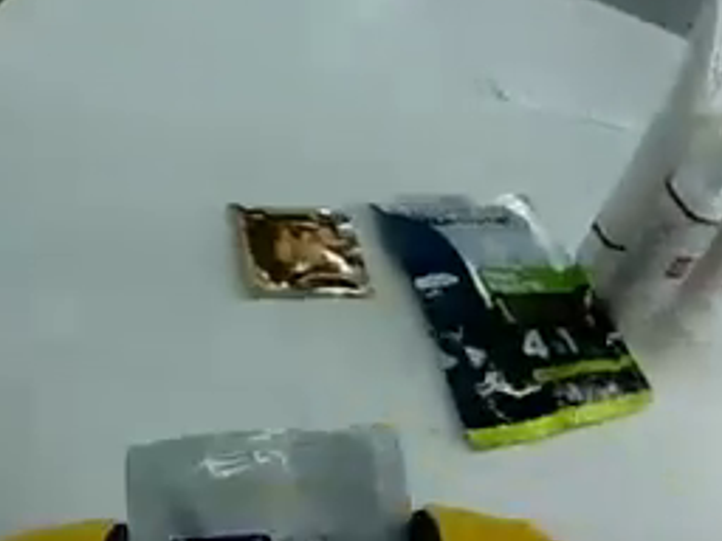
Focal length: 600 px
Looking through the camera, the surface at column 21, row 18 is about 39.6 cm away.
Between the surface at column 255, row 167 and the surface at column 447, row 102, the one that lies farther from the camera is the surface at column 447, row 102.
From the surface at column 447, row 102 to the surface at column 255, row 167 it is 19.8 cm.
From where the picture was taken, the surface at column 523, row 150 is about 43.0 cm away.
